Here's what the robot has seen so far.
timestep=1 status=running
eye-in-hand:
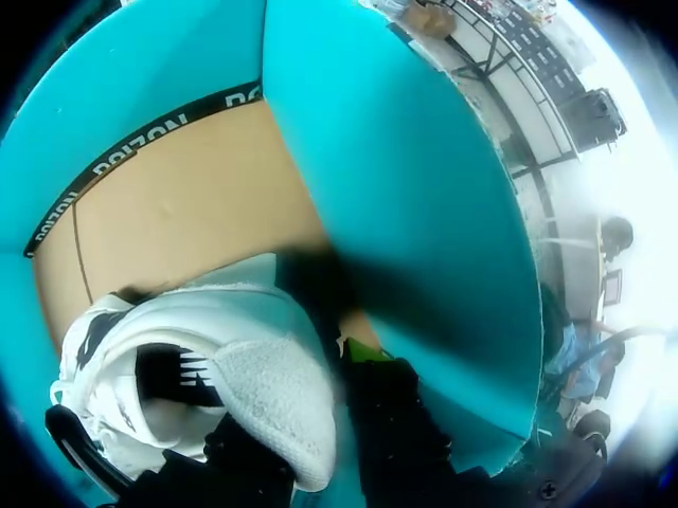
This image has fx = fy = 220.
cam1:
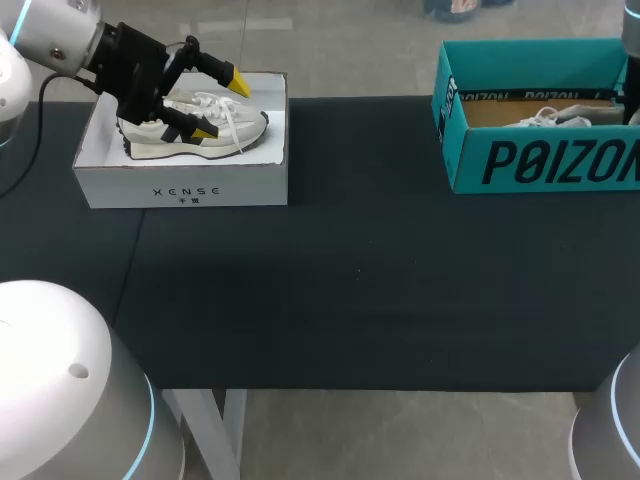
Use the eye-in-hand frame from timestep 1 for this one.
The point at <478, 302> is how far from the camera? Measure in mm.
61 mm
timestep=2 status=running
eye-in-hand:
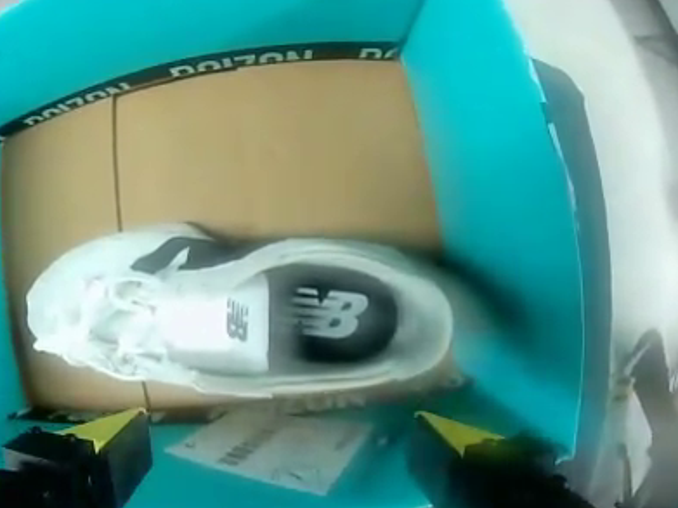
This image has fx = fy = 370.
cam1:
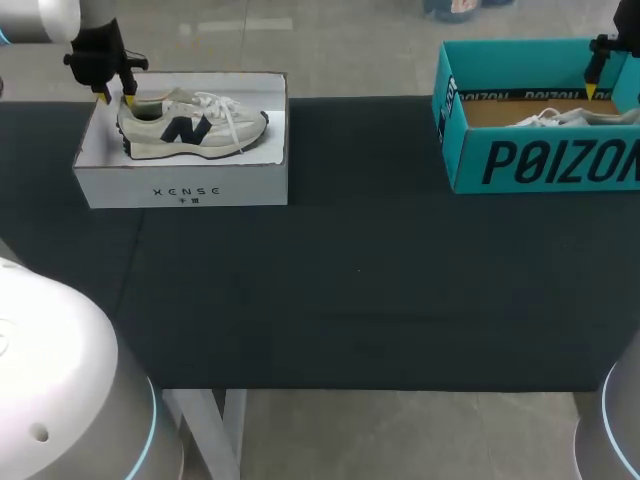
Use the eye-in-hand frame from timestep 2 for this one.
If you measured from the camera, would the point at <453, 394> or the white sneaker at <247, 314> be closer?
the white sneaker at <247, 314>
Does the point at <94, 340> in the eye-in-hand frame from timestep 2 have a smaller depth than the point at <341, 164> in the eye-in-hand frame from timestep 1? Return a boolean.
false
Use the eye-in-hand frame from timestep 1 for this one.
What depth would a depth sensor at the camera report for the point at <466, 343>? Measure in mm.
72 mm
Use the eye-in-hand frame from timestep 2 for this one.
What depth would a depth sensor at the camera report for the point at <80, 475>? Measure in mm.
53 mm
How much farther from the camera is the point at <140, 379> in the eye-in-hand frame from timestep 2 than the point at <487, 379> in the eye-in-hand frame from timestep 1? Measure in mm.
109 mm
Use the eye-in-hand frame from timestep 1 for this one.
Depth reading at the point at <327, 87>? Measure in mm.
80 mm
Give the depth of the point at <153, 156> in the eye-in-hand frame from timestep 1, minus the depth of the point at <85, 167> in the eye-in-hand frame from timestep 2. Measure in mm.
-106 mm
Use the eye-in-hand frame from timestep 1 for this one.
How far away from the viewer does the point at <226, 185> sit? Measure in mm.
163 mm
